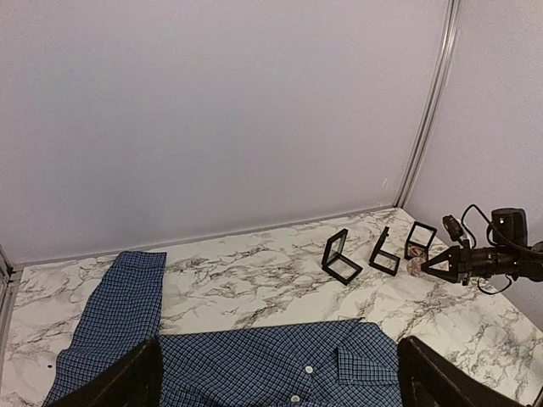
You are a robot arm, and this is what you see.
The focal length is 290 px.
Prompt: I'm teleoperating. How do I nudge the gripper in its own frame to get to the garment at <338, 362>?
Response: 9.6cm to the right; 30.6cm down; 20.5cm forward

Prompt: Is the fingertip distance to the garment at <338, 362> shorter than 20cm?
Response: no

